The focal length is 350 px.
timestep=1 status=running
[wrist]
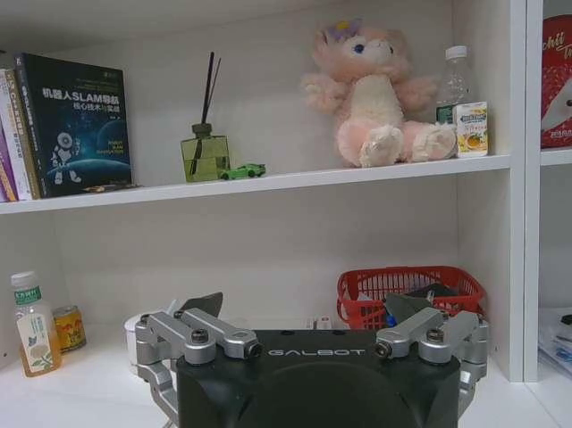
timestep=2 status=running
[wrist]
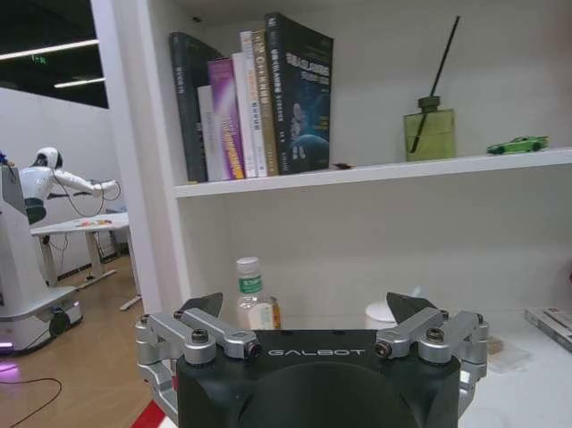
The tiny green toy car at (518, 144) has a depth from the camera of 21 cm.
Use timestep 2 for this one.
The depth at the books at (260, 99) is 23 cm.
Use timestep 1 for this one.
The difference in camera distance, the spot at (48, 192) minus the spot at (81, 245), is -9 cm.
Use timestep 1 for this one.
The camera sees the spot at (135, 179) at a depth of 32 cm.
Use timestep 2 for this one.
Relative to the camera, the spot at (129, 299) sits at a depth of 126 cm.
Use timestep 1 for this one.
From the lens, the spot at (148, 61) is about 29 cm away.
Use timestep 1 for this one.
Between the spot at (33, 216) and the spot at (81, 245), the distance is 5 cm.
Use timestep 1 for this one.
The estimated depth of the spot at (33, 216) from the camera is 32 cm.
